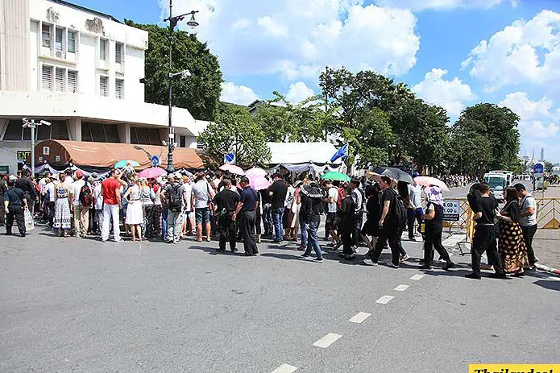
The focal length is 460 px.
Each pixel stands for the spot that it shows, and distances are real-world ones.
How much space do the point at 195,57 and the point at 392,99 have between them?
82.5 feet

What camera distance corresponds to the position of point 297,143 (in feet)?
83.9

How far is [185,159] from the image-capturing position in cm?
2821

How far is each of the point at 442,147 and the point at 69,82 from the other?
44141mm

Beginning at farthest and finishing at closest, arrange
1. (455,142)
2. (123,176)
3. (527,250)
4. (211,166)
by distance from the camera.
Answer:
(455,142) → (211,166) → (123,176) → (527,250)

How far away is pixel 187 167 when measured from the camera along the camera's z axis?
91.3 ft

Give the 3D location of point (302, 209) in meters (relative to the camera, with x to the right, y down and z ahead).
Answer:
(0.52, 0.54, 10.68)

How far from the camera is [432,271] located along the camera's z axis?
366 inches

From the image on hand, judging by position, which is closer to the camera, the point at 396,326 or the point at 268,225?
the point at 396,326

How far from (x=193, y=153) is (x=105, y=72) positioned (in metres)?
12.1

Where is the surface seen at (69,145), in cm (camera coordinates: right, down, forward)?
(-1071, -209, 2329)

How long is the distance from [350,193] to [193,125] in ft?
79.2

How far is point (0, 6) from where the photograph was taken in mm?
28456

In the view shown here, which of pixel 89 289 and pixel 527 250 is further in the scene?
pixel 527 250

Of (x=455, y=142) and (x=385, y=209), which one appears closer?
(x=385, y=209)

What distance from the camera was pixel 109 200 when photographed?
12.2 m

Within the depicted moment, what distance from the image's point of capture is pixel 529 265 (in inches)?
373

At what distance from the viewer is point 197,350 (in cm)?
483

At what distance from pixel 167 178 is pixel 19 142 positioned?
17.8 m

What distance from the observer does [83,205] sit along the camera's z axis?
13.2 metres

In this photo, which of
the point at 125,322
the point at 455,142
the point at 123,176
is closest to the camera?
the point at 125,322

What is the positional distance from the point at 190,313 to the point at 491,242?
5.76m

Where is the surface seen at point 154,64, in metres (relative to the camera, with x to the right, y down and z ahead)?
(-11.72, -11.34, 42.87)
